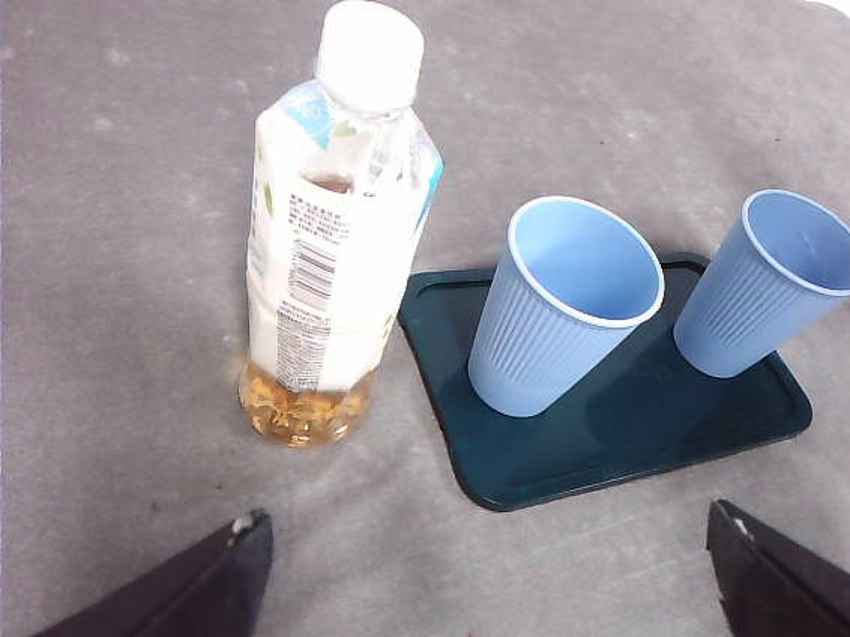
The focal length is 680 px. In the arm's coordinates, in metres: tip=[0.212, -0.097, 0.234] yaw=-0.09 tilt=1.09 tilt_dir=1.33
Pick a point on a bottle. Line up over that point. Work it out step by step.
Bottle: at (349, 166)
Spot straight below the gripper: below the image
Gap right in the image ≈ -0.041 m
Gap up in the image ≈ 0.137 m
Image right, in the arm's axes = (cos(yaw), sin(yaw)) = (cos(-0.09), sin(-0.09)) = (0.996, -0.090)
Image up, in the arm's axes = (-sin(yaw), cos(yaw)) = (0.090, 0.996)
Move = gap right · image right + gap up · image up = -0.041 · (0.996, -0.090) + 0.137 · (0.090, 0.996) = (-0.029, 0.140) m
New position = tip + move = (0.212, -0.097) + (-0.029, 0.140) = (0.183, 0.043) m
Distance to move = √((-0.029)² + 0.140²) = 0.143 m
Lined up before the move (within 0.02 m)? 0.143 ≥ 0.02, so no
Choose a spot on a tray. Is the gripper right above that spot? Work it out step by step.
Tray: at (646, 413)
Spot straight below the gripper: below the image
Gap right in the image ≈ 0.156 m
Gap up in the image ≈ 0.196 m
Image right, in the arm's axes = (cos(yaw), sin(yaw)) = (cos(-0.09), sin(-0.09)) = (0.996, -0.090)
Image up, in the arm's axes = (-sin(yaw), cos(yaw)) = (0.090, 0.996)
Move = gap right · image right + gap up · image up = 0.156 · (0.996, -0.090) + 0.196 · (0.090, 0.996) = (0.173, 0.181) m
New position = tip + move = (0.212, -0.097) + (0.173, 0.181) = (0.385, 0.084) m
Distance to move = √(0.173² + 0.181²) = 0.250 m
Lined up (within 0.02 m)? 0.250 ≥ 0.02, so no
